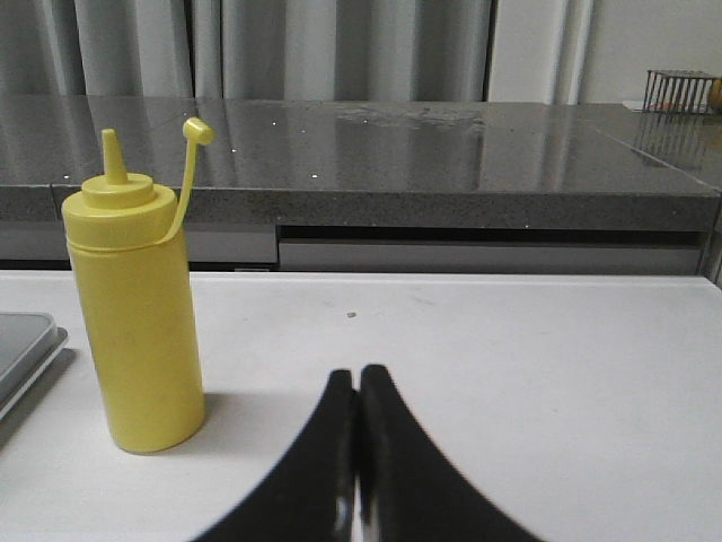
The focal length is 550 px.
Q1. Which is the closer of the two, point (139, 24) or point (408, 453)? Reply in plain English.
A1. Of the two, point (139, 24) and point (408, 453), the one nearest the camera is point (408, 453).

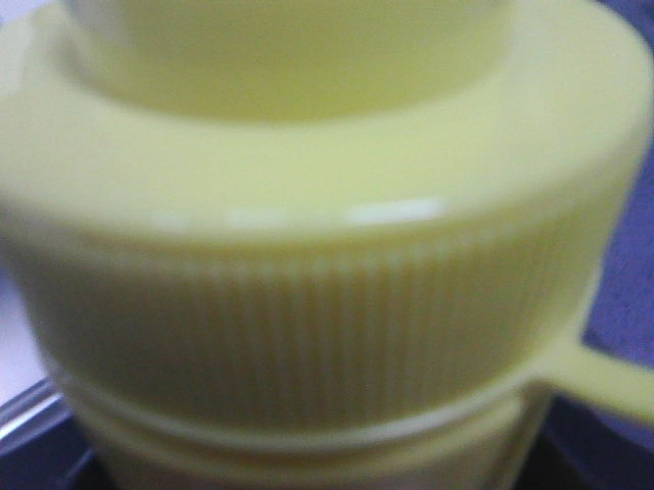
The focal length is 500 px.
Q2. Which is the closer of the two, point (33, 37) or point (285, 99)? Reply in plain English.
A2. Of the two, point (33, 37) and point (285, 99), the one nearest the camera is point (285, 99).

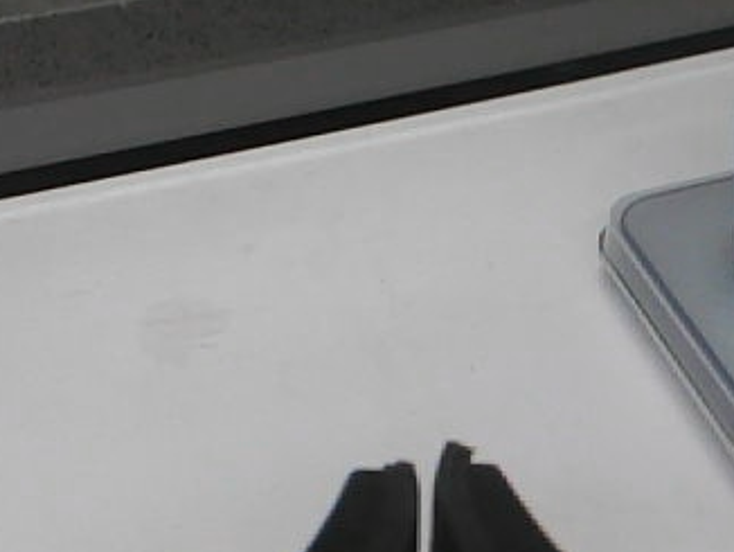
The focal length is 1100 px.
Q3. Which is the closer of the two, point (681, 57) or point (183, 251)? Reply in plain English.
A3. Of the two, point (681, 57) and point (183, 251), the one nearest the camera is point (183, 251).

